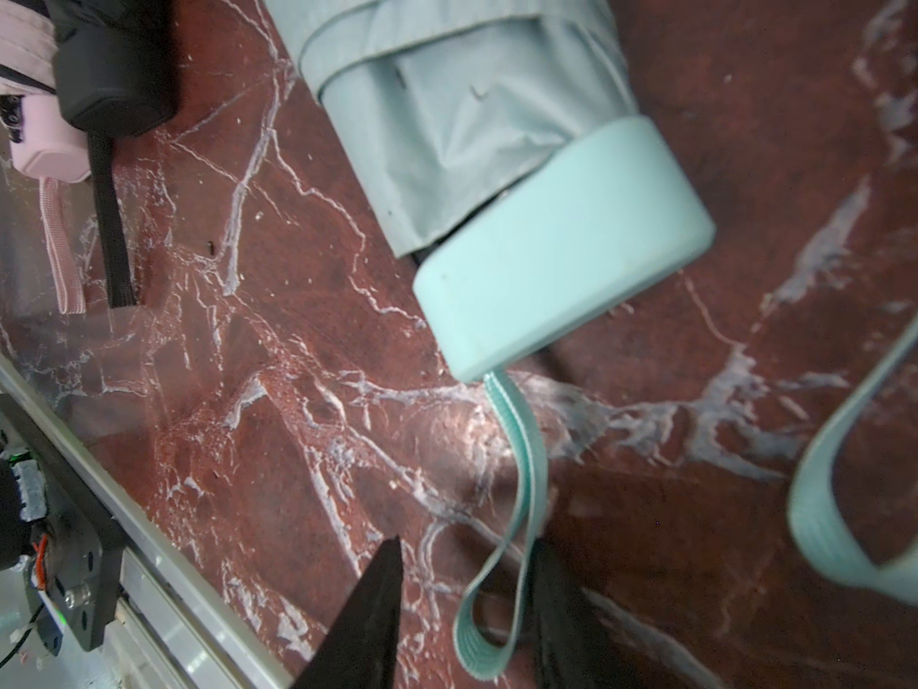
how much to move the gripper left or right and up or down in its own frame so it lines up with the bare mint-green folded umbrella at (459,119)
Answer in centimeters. 0.2 centimeters left, 9.0 centimeters up
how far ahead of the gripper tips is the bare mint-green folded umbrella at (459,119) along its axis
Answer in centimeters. 1.7 centimeters
